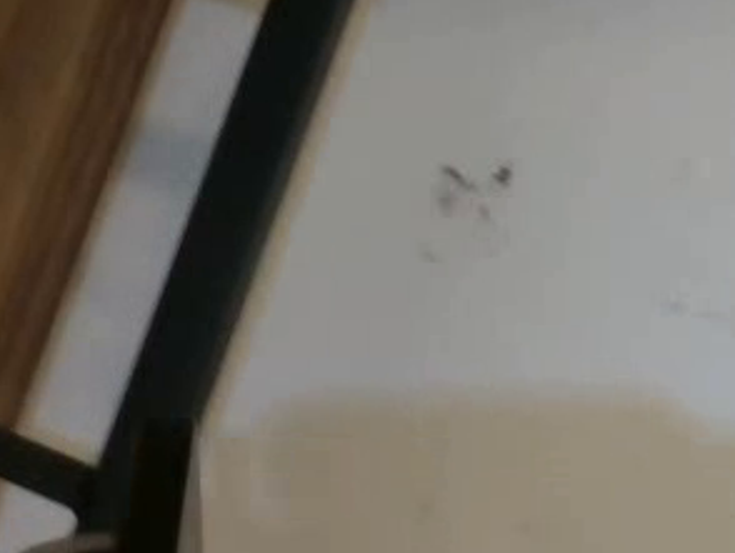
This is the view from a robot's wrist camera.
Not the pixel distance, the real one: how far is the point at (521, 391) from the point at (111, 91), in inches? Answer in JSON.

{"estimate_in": 5}

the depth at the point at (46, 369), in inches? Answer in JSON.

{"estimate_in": 15}

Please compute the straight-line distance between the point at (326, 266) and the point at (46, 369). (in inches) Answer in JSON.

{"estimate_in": 3}

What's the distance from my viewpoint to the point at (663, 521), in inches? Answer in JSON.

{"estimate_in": 14}

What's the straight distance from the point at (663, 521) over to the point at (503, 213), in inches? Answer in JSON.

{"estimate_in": 3}

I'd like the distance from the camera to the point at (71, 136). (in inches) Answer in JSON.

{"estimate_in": 13}

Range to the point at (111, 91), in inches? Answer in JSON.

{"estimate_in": 14}

